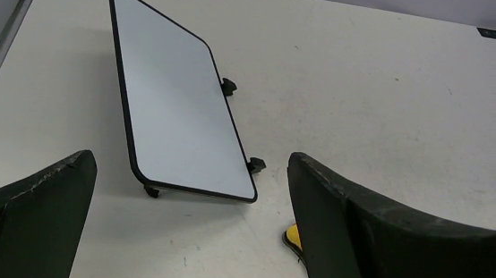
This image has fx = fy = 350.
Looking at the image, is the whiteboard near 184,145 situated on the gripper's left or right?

left

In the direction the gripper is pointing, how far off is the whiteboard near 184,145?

approximately 15.5 cm

